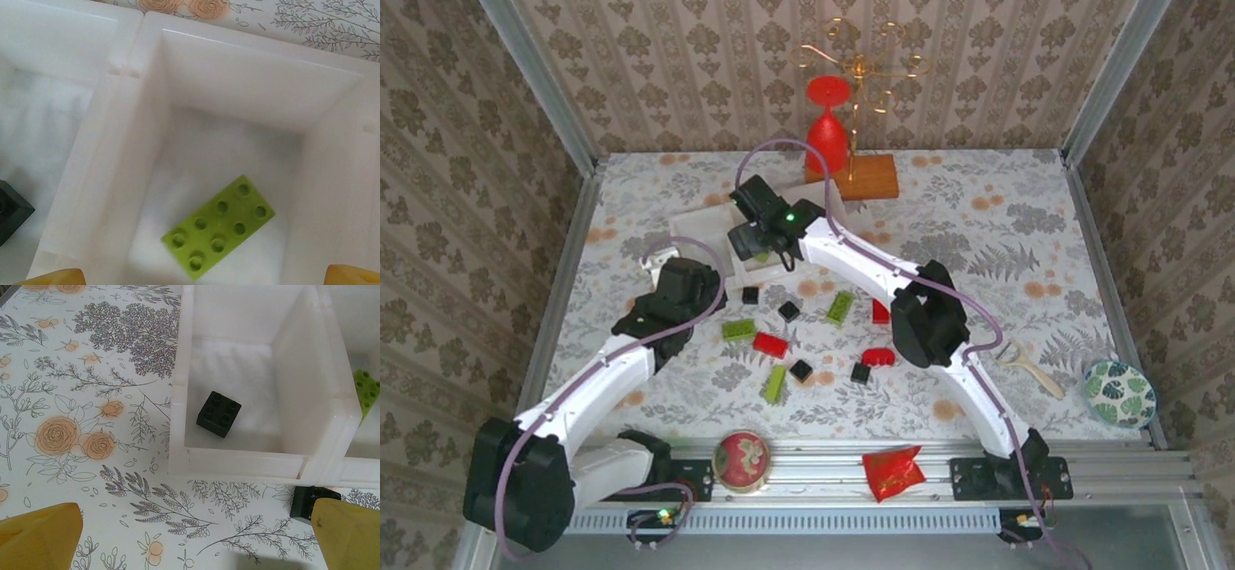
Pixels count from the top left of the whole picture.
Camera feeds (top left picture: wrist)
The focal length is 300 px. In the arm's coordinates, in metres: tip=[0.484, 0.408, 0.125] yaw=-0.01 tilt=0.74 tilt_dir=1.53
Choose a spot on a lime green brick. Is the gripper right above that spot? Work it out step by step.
Lime green brick: pixel (219, 226)
Where the gripper would land: (200, 272)
Gap right in the picture ≈ 0.012 m
Gap up in the picture ≈ 0.025 m
Picture right, in the arm's axes = (cos(yaw), sin(yaw)) = (cos(-0.01), sin(-0.01)) = (1.000, -0.010)
Picture up, in the arm's axes = (-sin(yaw), cos(yaw)) = (0.010, 1.000)
Move = gap right * picture right + gap up * picture up = 0.012 * (1.000, -0.010) + 0.025 * (0.010, 1.000) = (0.012, 0.025) m
New position = tip + move = (0.484, 0.408) + (0.012, 0.025) = (0.496, 0.433) m
Distance to move = sqrt(0.012^2 + 0.025^2) = 0.028 m
Lined up (within 0.02 m)? 0.028 >= 0.02, so no
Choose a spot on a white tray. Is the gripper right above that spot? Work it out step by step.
White tray: pixel (260, 55)
Where the gripper would land: (200, 272)
Gap right in the picture ≈ 0.032 m
Gap up in the picture ≈ 0.107 m
Picture right, in the arm's axes = (cos(yaw), sin(yaw)) = (cos(-0.01), sin(-0.01)) = (1.000, -0.010)
Picture up, in the arm's axes = (-sin(yaw), cos(yaw)) = (0.010, 1.000)
Move = gap right * picture right + gap up * picture up = 0.032 * (1.000, -0.010) + 0.107 * (0.010, 1.000) = (0.033, 0.107) m
New position = tip + move = (0.484, 0.408) + (0.033, 0.107) = (0.517, 0.515) m
Distance to move = sqrt(0.033^2 + 0.107^2) = 0.112 m
Lined up (within 0.02 m)? 0.112 >= 0.02, so no
